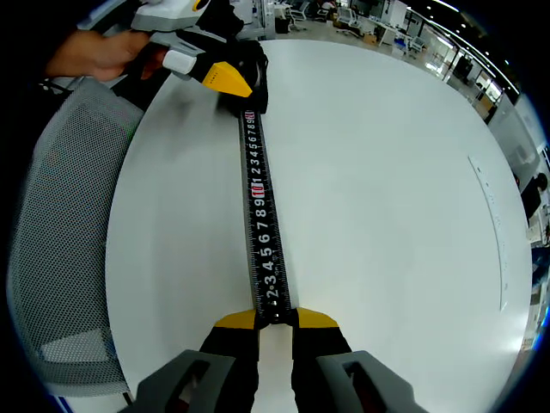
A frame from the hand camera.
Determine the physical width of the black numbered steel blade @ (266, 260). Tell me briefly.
The real width of the black numbered steel blade @ (266, 260) is roughly 0.9 inches.
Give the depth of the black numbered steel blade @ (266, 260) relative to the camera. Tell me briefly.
In camera coordinates, the black numbered steel blade @ (266, 260) has a depth of 4.6 inches.
